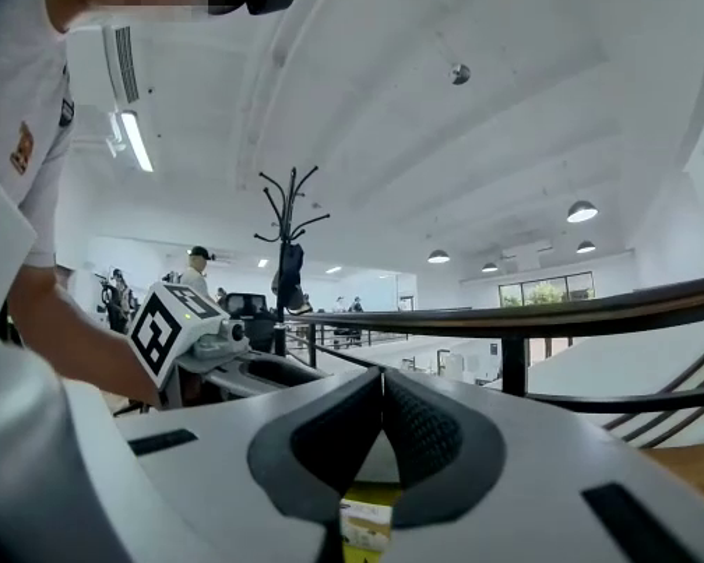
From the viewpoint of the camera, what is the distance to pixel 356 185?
4607mm

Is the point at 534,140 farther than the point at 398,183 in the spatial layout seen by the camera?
No

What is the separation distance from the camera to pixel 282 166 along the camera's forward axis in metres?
3.97

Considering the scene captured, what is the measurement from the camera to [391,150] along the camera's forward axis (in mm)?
3498

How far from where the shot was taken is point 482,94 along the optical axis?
205.3 cm

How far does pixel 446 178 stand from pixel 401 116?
76.57 inches

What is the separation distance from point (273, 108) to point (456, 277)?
7407 mm

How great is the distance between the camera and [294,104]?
8.350ft

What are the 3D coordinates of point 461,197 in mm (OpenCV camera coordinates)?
(2728, -2095, 4604)

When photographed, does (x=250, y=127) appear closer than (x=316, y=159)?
Yes

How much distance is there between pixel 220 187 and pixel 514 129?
20.729ft

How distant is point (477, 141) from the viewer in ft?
9.76

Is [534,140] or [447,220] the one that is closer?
[534,140]

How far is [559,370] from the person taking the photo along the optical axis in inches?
44.39

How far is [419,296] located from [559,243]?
533.9 centimetres

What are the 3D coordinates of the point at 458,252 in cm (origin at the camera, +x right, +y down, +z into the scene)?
(402.0, -107.5, 728.9)

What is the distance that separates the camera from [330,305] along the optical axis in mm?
7153
